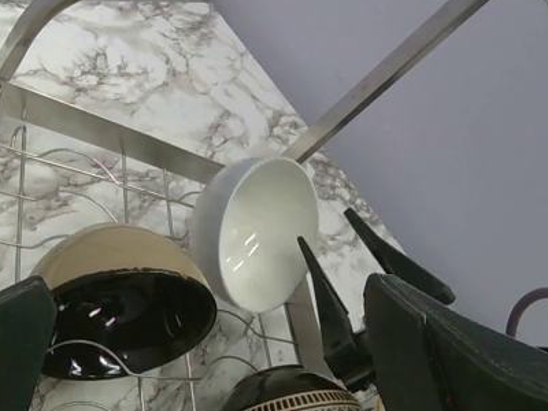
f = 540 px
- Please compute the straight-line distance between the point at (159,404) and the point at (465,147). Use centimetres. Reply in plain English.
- Just about 58.8 cm.
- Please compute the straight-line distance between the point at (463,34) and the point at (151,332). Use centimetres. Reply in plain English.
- Just about 62.6 cm.
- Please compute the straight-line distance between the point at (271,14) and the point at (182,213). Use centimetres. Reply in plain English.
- Just about 46.4 cm.
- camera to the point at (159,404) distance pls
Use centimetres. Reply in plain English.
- Looks like 38.6 cm.
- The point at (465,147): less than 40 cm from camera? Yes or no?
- no
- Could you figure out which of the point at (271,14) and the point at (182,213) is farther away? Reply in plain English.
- The point at (271,14), it's more distant.
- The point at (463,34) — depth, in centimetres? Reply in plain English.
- 75.5 cm from the camera.
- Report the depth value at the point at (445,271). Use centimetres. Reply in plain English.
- It's roughly 85.6 cm from the lens.
